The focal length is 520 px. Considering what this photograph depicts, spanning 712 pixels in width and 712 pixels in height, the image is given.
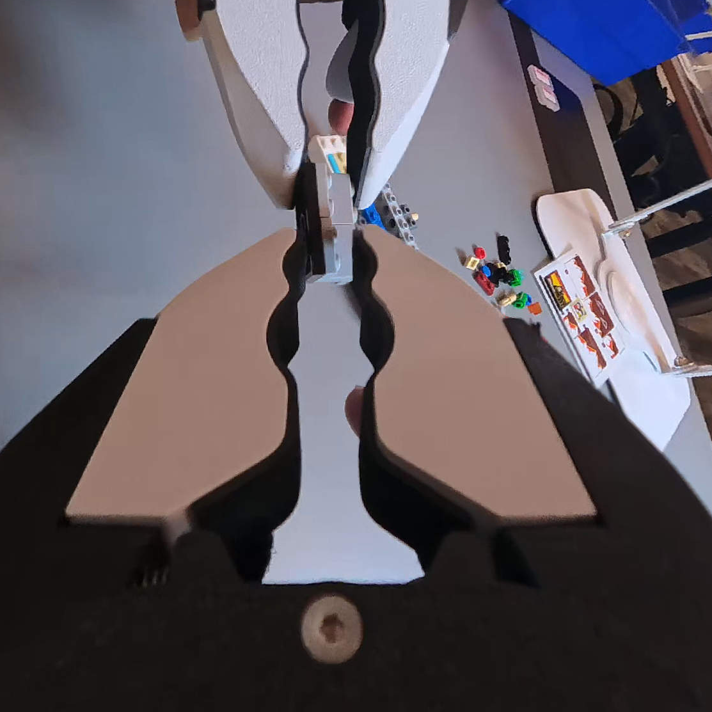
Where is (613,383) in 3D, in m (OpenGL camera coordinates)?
(0.199, -0.014, -0.421)

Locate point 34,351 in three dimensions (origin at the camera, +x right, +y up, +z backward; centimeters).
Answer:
(-10.0, 0.3, -15.7)

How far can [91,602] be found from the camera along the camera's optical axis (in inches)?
2.33

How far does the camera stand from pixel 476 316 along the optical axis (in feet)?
0.32

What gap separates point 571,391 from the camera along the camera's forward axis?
0.277ft

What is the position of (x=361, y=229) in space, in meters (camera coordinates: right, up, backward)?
(0.001, 0.033, -0.126)

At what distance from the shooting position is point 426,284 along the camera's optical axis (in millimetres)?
104

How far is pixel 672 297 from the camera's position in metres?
1.88

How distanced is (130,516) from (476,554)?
41mm

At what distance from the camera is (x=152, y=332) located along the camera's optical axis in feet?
0.30

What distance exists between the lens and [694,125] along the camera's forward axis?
1.50m

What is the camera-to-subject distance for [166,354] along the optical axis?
0.285 ft

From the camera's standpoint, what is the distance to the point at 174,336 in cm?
9.0
